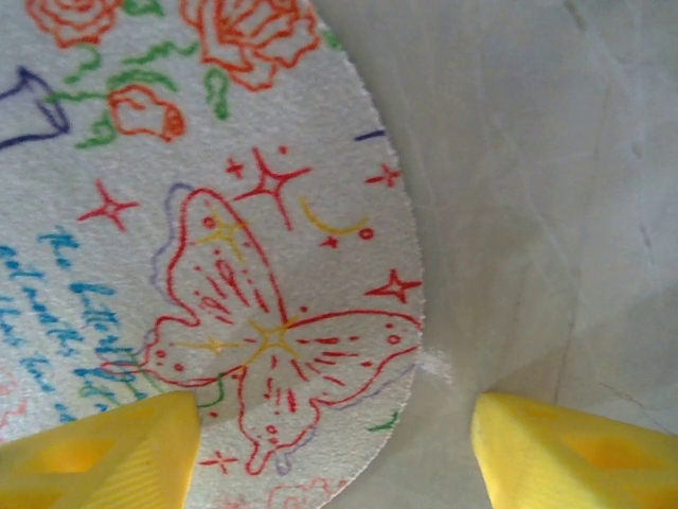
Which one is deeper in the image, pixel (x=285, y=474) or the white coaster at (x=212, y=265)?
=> pixel (x=285, y=474)
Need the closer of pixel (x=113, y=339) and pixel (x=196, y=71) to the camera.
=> pixel (x=196, y=71)
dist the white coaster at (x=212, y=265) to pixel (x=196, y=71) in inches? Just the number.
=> 1.4
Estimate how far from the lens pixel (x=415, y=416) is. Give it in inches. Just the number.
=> 3.6
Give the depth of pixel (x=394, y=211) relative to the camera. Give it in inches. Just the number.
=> 2.9
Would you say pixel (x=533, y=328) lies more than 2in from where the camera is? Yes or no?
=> yes
